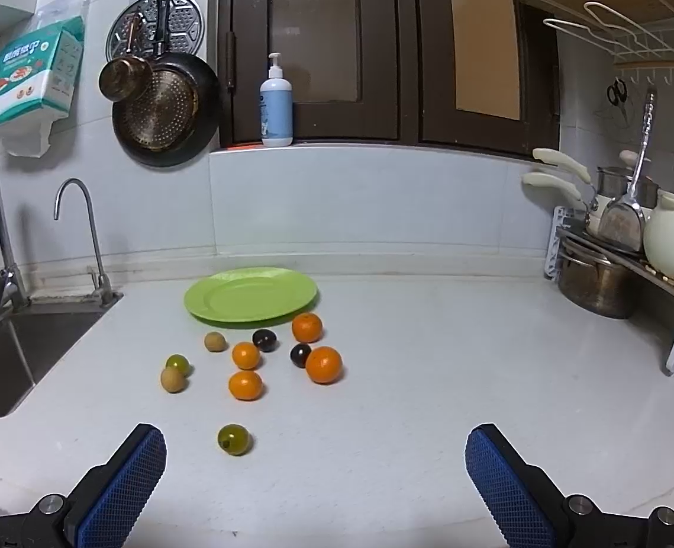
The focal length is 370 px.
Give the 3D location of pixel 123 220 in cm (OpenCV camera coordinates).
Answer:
(-43.6, -12.3, 65.7)

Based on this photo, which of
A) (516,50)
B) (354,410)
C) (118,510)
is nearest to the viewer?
(118,510)

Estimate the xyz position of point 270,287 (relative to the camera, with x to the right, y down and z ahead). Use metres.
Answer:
(-0.118, 0.023, 0.635)

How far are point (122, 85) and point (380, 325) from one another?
58.7 cm

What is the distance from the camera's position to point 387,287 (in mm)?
658

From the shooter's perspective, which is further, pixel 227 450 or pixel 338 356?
pixel 338 356

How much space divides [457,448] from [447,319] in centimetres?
27.0

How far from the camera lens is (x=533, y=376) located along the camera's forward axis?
39.6 cm

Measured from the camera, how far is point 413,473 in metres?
0.268

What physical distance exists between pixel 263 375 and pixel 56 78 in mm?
670

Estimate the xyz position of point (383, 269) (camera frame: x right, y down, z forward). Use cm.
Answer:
(9.1, -0.9, 71.5)

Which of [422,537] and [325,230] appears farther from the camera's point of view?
[325,230]

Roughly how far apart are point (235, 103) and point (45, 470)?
68.8 cm

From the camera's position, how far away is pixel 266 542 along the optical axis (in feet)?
0.657

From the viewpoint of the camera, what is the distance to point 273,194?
666mm

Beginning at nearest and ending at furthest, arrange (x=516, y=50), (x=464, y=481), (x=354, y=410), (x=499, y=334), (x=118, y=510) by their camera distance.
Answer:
(x=118, y=510), (x=464, y=481), (x=354, y=410), (x=499, y=334), (x=516, y=50)

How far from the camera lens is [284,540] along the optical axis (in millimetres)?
203

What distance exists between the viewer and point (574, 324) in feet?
1.746

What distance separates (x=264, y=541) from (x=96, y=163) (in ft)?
2.412

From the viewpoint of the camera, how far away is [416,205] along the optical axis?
0.690 metres

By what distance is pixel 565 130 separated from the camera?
682mm

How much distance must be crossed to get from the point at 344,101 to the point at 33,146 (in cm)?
65.7

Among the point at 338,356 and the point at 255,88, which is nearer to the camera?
the point at 338,356
